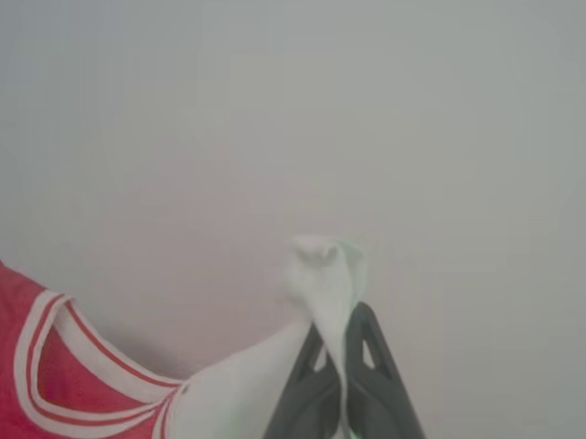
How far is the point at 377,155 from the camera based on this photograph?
343 mm

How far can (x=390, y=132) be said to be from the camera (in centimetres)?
33.9

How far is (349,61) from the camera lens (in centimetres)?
35.0

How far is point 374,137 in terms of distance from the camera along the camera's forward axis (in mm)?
343

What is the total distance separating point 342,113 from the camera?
35.2 cm

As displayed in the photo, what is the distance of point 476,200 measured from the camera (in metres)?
0.32

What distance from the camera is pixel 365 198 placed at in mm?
347

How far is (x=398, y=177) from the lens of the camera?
13.33 inches

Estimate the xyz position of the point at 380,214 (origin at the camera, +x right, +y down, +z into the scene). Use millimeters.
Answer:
(74, -5, 344)

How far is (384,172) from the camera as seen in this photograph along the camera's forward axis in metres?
0.34
